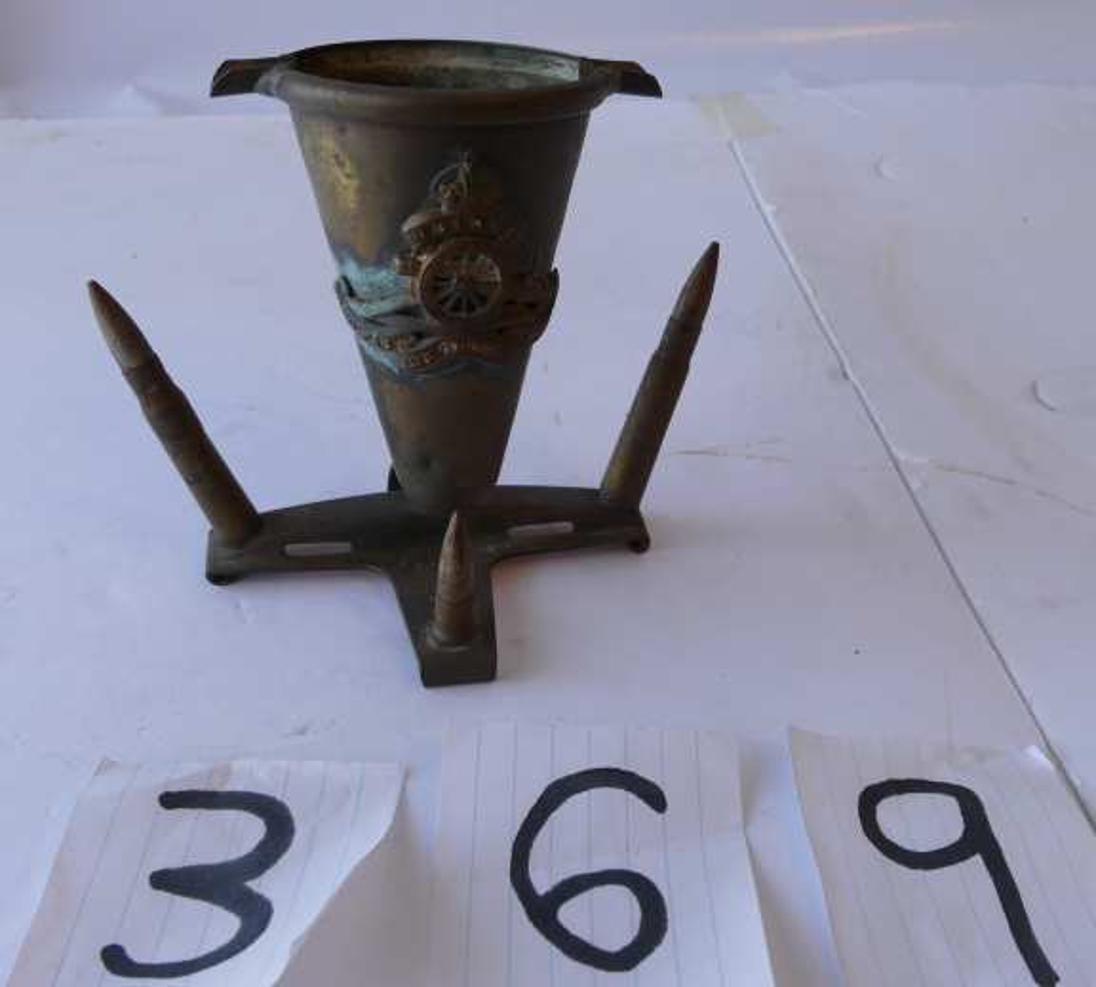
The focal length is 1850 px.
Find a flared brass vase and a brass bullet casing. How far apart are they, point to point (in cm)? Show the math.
Flared brass vase: at (434, 328), depth ≈ 42.5 cm
Brass bullet casing: at (661, 388), depth ≈ 47.2 cm
Difference in the image plane ≈ 5.6 cm
Depth difference = 47.2 − 42.5 = 4.7 cm
Straight-line distance = √(difference in the image plane² + depth difference²) = √(5.6² + 4.7²) = 7.3 cm
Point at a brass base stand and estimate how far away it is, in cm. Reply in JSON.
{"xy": [404, 529], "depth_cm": 48.5}
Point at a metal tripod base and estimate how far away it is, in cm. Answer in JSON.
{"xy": [419, 552], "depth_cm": 48.2}
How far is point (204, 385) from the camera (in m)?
0.575
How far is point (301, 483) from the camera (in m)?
0.527
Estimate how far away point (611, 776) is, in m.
0.432
